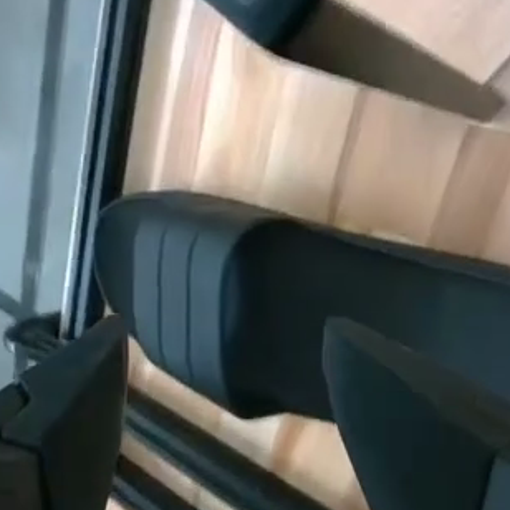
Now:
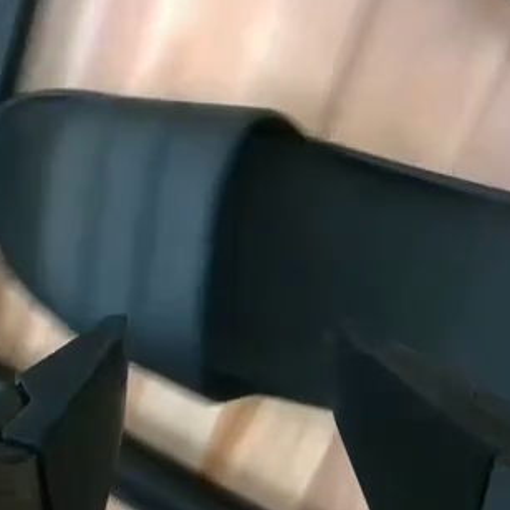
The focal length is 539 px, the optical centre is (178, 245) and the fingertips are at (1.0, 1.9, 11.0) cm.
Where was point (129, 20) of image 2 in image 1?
[187, 137]
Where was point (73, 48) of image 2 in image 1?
[154, 158]
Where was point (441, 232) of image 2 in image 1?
[406, 289]
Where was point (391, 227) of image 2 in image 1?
[369, 287]
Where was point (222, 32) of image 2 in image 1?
[251, 142]
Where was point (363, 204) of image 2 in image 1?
[347, 271]
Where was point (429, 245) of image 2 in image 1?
[398, 300]
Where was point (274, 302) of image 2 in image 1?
[290, 345]
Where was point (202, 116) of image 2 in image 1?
[220, 223]
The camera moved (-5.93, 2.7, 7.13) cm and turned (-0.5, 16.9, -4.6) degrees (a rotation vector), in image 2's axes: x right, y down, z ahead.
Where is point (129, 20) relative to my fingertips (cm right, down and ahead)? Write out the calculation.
Same point in image 1: (187, 137)
Lens distortion: small
Without the rotation = (187, 137) rotated by (0.5, -16.9, 4.6) degrees = (33, 122)
Parallax in y = 122 − 20 = 102 px
Pixels from centre = 122 − 245 = -123 px
Depth = (focal length × move down − pixels from centre × move ahead) / parallax = (539 × 2.7 − (-123) × 7.13) / 102 = (1455.3 − (-876.99)) / 102 = 2332.29 / 102 = 22.9 cm
Right of the camera = (x − centre x) × depth / focal length = (129 − 178) × 22.9 / 539 = -2.1 cm
Down from the camera = (y − centre y) × depth / focal length = (20 − 245) × 22.9 / 539 = -9.6 cm
From the fingertips = (right, down, depth) − fingertips = (-2.1, -9.6, 22.9) − (1.0, 1.9, 11.0) = (-3.1, -11.5, 11.9) cm
Between the fingers? no
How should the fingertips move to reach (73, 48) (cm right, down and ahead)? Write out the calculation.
Same point in image 1: (154, 158)
Lens distortion: small
Without the rotation = (154, 158) rotated by (0.5, -16.9, 4.6) degrees = (-4, 140)
Parallax in y = 140 − 48 = 92 px
Pixels from centre = 140 − 245 = -105 px
Depth = (focal length × move down − pixels from centre × move ahead) / parallax = (539 × 2.7 − (-105) × 7.13) / 92 = (1455.3 − (-748.65)) / 92 = 2203.95 / 92 = 24.0 cm
Right of the camera = (x − centre x) × depth / focal length = (73 − 178) × 24.0 / 539 = -4.7 cm
Down from the camera = (y − centre y) × depth / focal length = (48 − 245) × 24.0 / 539 = -8.8 cm
From the fingertips = (right, down, depth) − fingertips = (-4.7, -8.8, 24.0) − (1.0, 1.9, 11.0) = (-5.7, -10.7, 13.0) cm
Between the fingers? no
